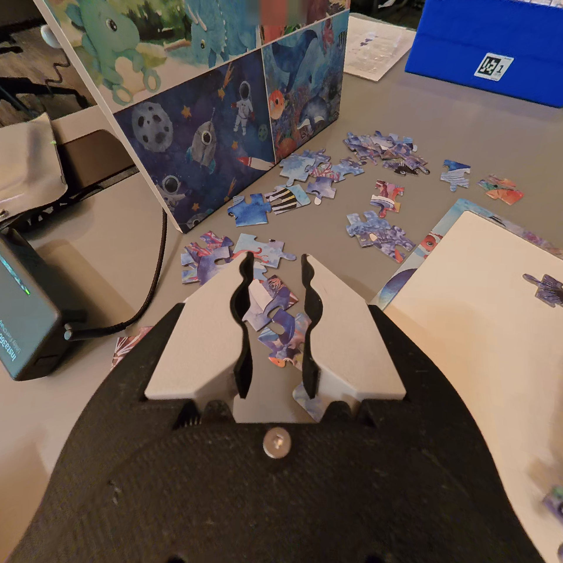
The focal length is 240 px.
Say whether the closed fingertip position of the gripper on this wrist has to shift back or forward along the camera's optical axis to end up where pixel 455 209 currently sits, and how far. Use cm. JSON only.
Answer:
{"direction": "forward", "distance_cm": 12.3}

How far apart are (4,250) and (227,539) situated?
0.258m

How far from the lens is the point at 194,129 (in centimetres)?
20.2

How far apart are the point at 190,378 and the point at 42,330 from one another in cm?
16.4

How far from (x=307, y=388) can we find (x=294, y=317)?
2.44 inches

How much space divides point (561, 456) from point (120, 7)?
1.317 feet

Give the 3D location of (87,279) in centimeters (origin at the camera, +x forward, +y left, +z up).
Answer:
(21.7, 17.8, 0.1)

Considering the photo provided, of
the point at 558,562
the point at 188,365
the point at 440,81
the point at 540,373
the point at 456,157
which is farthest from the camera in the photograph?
the point at 440,81

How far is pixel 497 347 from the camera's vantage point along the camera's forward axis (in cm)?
19.8

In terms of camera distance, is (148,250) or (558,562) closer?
(558,562)

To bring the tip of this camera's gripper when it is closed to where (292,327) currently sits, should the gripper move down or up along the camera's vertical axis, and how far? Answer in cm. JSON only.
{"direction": "down", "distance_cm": 5.4}

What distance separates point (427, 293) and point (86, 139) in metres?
0.456

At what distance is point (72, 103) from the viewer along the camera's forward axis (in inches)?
62.38

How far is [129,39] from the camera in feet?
0.477

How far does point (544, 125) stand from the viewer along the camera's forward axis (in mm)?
371

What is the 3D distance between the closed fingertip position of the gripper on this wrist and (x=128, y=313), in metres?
0.147

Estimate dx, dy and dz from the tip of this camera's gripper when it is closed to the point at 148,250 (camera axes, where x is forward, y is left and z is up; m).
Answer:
(0.082, 0.132, 0.016)

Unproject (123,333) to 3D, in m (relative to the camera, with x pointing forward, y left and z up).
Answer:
(0.195, 0.131, -0.043)

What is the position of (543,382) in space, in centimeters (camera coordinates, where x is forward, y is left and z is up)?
(18.6, -20.6, -8.0)

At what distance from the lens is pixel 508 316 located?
212 millimetres

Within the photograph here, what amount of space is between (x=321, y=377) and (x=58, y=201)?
0.342 metres

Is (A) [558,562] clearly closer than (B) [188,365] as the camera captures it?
No

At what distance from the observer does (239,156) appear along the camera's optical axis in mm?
253

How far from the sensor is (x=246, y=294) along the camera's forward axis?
0.330 feet

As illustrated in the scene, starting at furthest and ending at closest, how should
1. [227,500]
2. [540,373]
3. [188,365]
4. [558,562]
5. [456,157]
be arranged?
[456,157] → [540,373] → [558,562] → [188,365] → [227,500]

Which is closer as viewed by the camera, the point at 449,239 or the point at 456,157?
the point at 449,239

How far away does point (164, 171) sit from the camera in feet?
0.652
